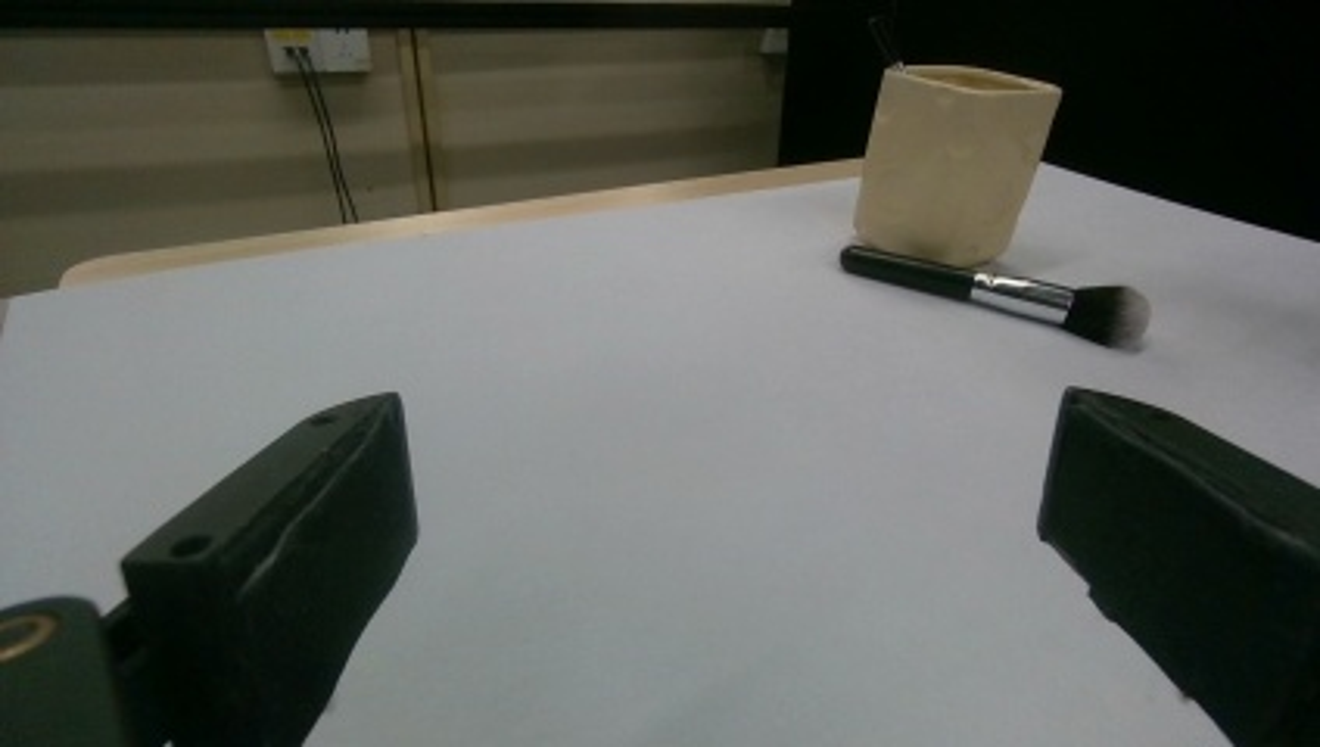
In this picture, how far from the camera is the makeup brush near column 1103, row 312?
35.3 cm
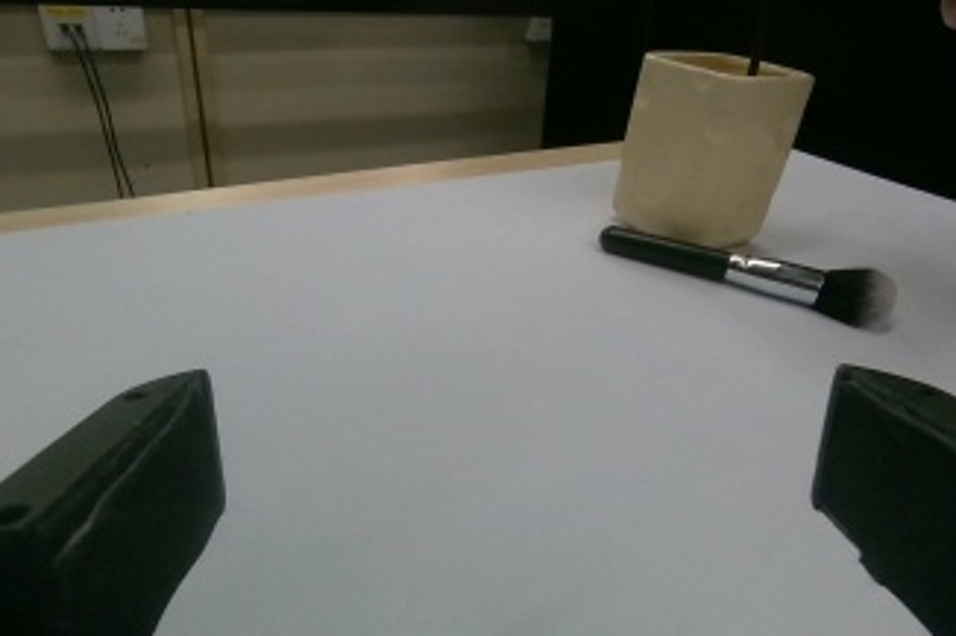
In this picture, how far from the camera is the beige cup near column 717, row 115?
35.9 cm
